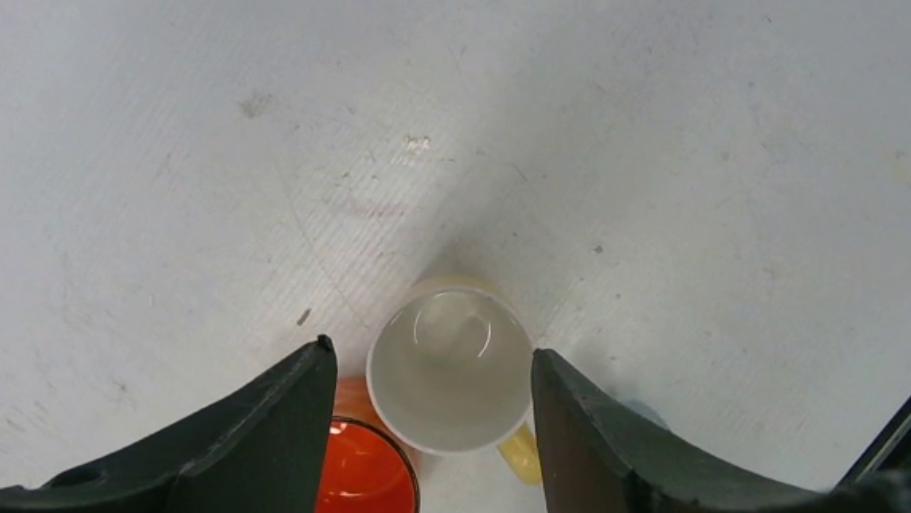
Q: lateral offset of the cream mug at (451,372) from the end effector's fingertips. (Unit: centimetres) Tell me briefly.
Looks like 0.4 centimetres right.
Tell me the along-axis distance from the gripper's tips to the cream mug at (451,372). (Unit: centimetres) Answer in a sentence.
It's 12.4 centimetres.
